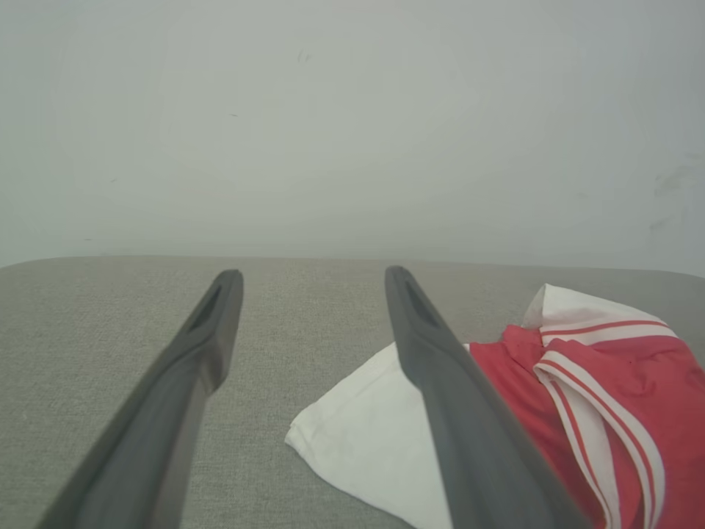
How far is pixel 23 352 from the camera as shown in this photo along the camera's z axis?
0.280m

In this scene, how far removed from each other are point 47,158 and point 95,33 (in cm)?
21.6

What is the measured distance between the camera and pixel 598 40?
581mm

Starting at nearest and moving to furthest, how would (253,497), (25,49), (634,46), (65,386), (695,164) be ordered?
(253,497) < (65,386) < (25,49) < (634,46) < (695,164)

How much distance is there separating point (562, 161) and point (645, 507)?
2.024 ft

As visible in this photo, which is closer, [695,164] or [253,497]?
[253,497]

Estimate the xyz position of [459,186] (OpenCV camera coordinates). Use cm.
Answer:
(19.4, -14.4, 66.5)

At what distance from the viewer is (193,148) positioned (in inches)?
22.20

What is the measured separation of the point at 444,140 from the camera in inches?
24.46

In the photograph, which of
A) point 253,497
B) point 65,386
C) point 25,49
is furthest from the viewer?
point 25,49

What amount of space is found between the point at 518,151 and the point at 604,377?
513 mm

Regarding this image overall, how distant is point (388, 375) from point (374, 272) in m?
0.192

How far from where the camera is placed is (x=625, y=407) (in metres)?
0.221

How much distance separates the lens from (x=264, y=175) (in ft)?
1.972

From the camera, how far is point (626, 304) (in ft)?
1.527

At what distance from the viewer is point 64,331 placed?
307 millimetres

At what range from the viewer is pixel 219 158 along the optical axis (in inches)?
22.70

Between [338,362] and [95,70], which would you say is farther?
[95,70]

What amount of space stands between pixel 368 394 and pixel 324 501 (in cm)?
8.4

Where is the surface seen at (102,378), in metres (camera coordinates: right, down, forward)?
(-0.195, 0.089, 0.266)

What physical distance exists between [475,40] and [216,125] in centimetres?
43.0

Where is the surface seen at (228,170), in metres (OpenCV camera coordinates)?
(-0.210, -0.160, 0.588)

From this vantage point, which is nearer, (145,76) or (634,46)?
(145,76)
